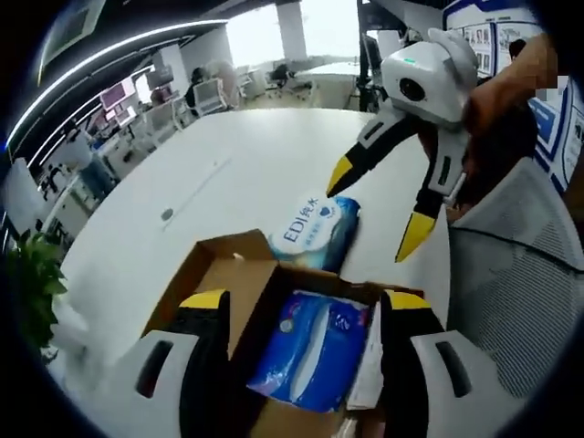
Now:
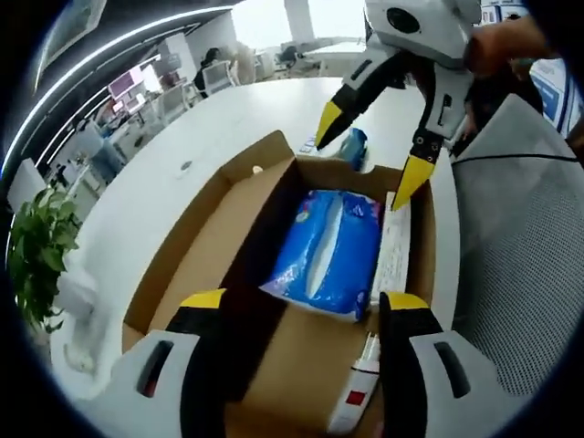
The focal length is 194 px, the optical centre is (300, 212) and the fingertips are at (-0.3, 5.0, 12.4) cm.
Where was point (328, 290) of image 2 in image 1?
[311, 394]
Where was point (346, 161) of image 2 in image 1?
[334, 264]
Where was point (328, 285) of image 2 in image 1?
[311, 390]
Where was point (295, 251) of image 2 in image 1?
[279, 359]
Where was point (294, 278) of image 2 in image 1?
[279, 385]
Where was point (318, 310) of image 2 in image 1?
[301, 408]
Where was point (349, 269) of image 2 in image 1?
[331, 379]
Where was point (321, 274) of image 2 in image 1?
[305, 382]
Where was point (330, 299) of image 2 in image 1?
[312, 402]
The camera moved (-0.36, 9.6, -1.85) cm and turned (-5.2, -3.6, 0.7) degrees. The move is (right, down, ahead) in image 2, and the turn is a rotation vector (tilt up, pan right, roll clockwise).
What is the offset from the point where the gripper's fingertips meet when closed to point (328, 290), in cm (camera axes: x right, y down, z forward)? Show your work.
Same point in image 1: (311, 394)
Lens distortion: too large to triangulate
Depth by eye ≈ 15.1 cm
Right of the camera ≈ 2.4 cm
Down from the camera ≈ 6.5 cm
Offset = (right, down, depth) - fingertips = (2.4, 6.5, 15.1) - (-0.3, 5.0, 12.4) = (2.7, 1.5, 2.7) cm
Would closing now pinch that exact spot? no
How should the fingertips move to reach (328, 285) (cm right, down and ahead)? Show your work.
Same point in image 1: (311, 390)
Lens distortion: too large to triangulate
Depth by eye ≈ 15.4 cm
Right of the camera ≈ 2.4 cm
Down from the camera ≈ 6.1 cm
Offset = (right, down, depth) - fingertips = (2.4, 6.1, 15.4) - (-0.3, 5.0, 12.4) = (2.7, 1.1, 3.0) cm
Would closing now pinch that exact spot? no
